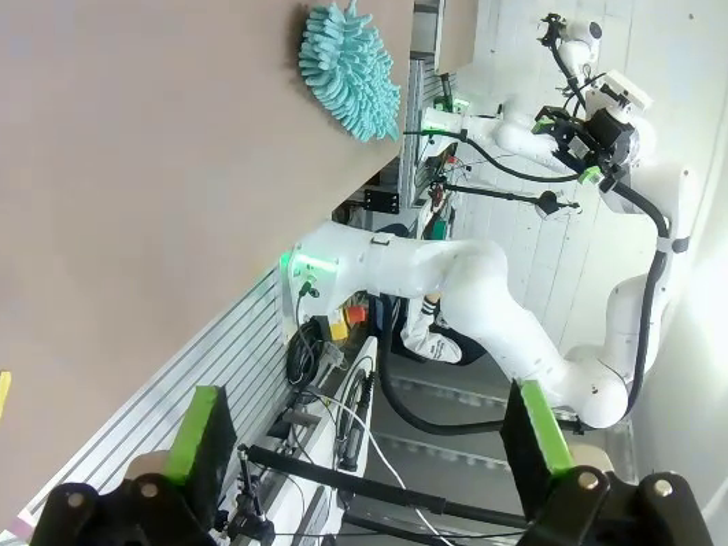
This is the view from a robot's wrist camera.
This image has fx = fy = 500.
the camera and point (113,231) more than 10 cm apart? yes
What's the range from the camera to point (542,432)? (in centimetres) It's 11.4 cm away.
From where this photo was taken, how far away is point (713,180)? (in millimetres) Depth: 2678 mm.
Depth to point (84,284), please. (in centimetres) Estimated at 27.4 cm.
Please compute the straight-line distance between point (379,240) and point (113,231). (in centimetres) Roughly 64.7 cm.
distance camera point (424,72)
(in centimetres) It's 169.6 cm away.
